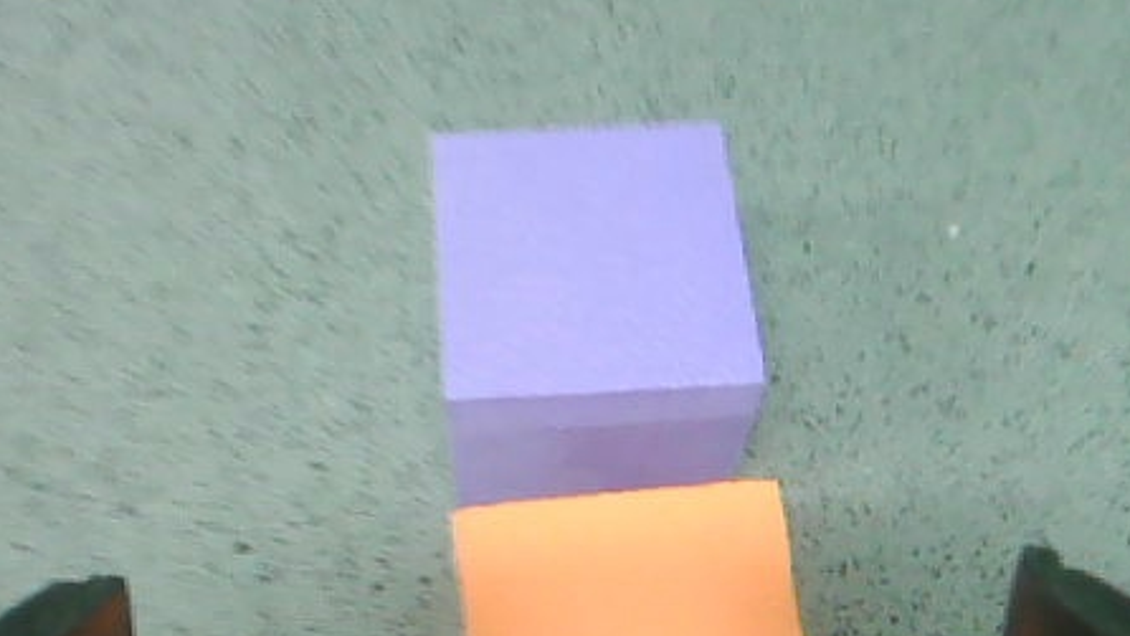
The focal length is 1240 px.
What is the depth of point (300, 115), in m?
0.331
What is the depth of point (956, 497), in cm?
28.3
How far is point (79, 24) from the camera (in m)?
0.344
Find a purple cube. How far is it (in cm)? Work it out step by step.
Position in the image: (604, 371)
Endpoints: (441, 321), (751, 292)
Apparent span = sqrt((751 - 441)^2 + (321 - 292)^2) = 311 px
Physical span: about 5.9 cm
Distance from the camera = focal length * physical span / apparent span = 1240 * 5.9 / 311 = 23.5 cm
